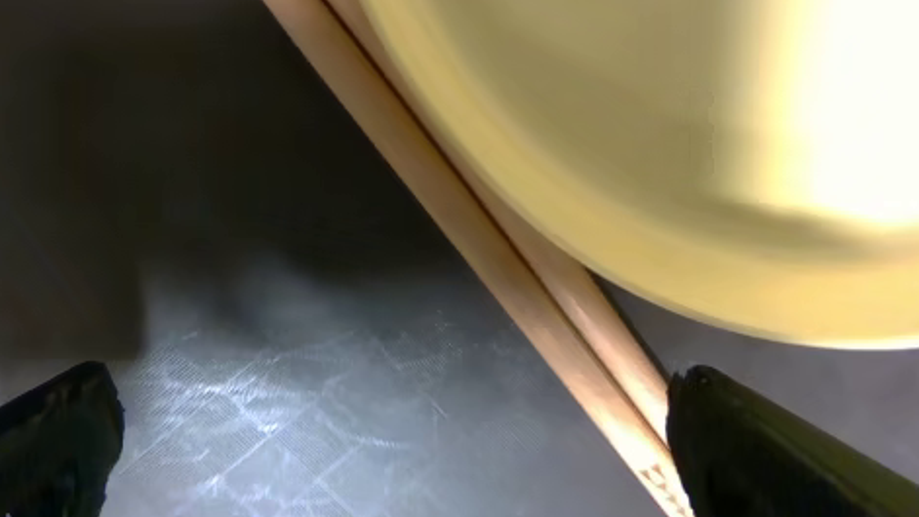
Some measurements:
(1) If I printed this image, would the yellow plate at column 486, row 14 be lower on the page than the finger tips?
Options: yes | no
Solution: no
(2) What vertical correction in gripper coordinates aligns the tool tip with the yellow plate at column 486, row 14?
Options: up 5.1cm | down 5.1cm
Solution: up 5.1cm
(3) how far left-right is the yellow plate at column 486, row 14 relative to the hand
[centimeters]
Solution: right 1.7cm
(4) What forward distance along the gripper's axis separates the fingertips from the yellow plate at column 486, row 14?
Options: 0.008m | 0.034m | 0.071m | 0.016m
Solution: 0.034m
